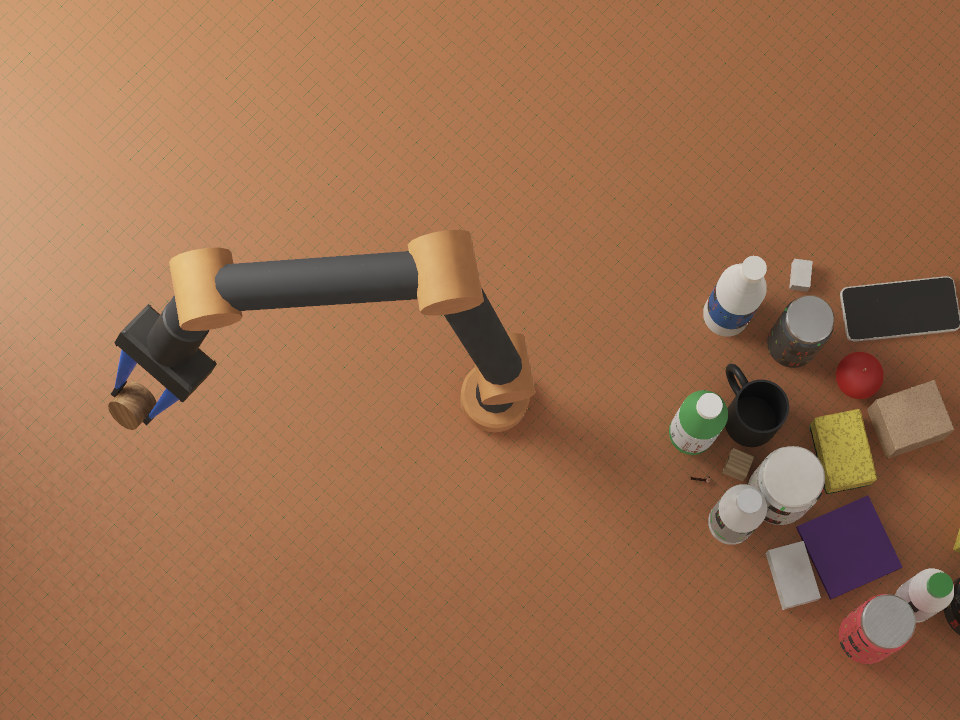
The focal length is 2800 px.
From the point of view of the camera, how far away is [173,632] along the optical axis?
11.327ft

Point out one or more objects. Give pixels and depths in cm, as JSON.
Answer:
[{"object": "bottle", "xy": [927, 593], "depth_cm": 338.8}, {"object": "block", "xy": [800, 275], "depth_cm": 357.9}]

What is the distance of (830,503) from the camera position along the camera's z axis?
3.538 m

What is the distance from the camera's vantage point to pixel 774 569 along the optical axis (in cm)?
349.1

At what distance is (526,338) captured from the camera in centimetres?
356.2

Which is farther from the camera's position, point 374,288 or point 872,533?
point 872,533

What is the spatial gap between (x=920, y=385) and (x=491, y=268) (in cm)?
56.2

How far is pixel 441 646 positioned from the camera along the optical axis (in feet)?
11.378

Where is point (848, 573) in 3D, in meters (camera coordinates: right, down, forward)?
(0.462, 0.268, 3.510)

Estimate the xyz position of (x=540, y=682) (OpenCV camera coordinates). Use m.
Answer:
(0.075, 0.399, 3.465)

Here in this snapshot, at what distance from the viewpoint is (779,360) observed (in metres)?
3.556

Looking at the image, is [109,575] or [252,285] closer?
[252,285]

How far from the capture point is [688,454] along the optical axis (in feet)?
11.616

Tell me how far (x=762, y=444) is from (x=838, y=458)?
0.326ft

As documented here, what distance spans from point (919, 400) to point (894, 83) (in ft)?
1.451

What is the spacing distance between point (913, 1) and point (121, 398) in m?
1.224

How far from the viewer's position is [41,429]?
349.9 cm
